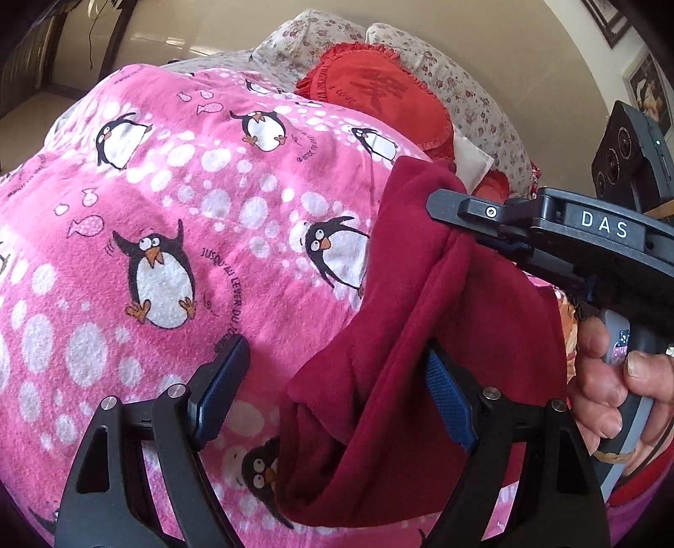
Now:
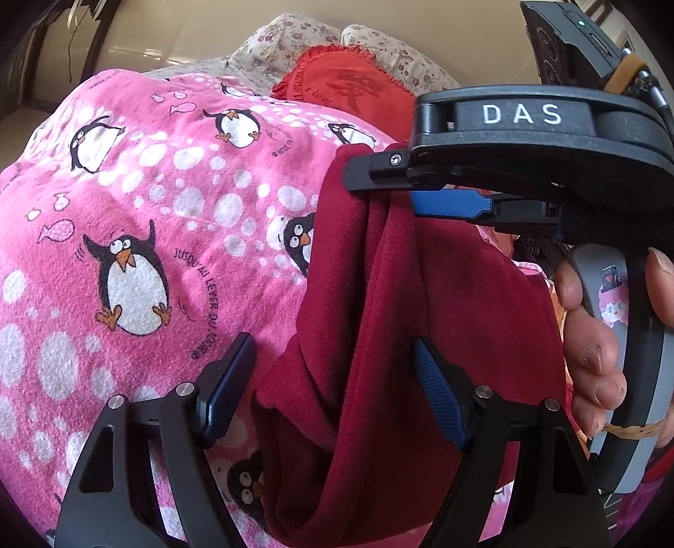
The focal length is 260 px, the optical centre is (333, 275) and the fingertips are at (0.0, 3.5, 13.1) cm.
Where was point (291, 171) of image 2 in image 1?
[315, 177]
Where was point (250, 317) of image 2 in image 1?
[271, 314]
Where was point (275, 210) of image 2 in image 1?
[298, 215]
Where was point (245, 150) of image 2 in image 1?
[271, 154]
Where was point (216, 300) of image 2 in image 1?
[240, 297]
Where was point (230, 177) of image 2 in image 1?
[256, 180]
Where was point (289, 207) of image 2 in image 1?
[312, 212]
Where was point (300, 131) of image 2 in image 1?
[325, 135]
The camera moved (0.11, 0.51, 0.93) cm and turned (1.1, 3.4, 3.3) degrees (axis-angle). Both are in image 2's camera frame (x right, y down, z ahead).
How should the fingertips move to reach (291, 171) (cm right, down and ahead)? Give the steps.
Same point in image 1: (315, 177)
Lens distortion: too large to triangulate
Depth ≈ 16.4 cm
Right of the camera ≈ -2.8 cm
Down from the camera ≈ -7.0 cm
Offset = (right, down, depth) - fingertips = (-2.8, -7.0, 16.4) - (0.0, 3.5, 13.1) = (-2.8, -10.5, 3.3) cm
If I closed now, would that point be between the fingertips? no
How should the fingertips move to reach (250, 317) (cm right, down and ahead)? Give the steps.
Same point in image 1: (271, 314)
Lens distortion: small
Corrected for the turn = (271, 314) rotated by (-1.1, -3.4, -3.3) degrees = (257, 324)
Parallax in x = 257 - 250 = 7 px, too small to triangulate
Depth ≈ 12.0 cm
Right of the camera ≈ -4.0 cm
Down from the camera ≈ 2.0 cm
Offset = (right, down, depth) - fingertips = (-4.0, 2.0, 12.0) - (0.0, 3.5, 13.1) = (-4.0, -1.5, -1.1) cm
If I closed now, would that point be between the fingertips? maybe
